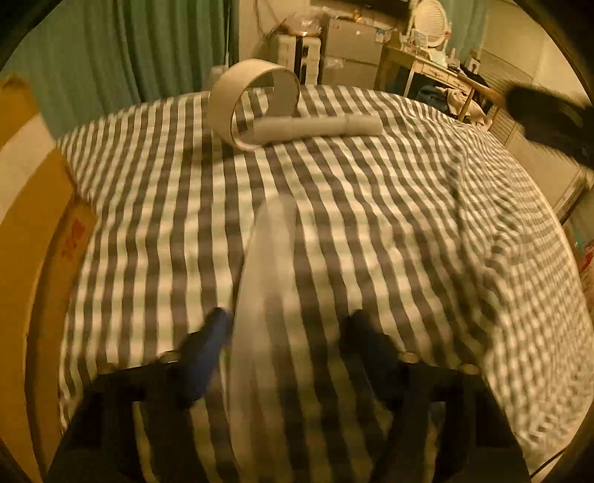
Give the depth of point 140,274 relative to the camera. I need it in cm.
Approximately 11.4 centimeters.
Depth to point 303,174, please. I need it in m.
Approximately 0.157 meters.
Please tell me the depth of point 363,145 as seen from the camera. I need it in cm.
Approximately 17.9 centimeters.
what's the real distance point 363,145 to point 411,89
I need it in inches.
Approximately 62.5 inches.
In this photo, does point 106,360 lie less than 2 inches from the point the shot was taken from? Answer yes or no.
No.
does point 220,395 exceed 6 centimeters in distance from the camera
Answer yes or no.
Yes.
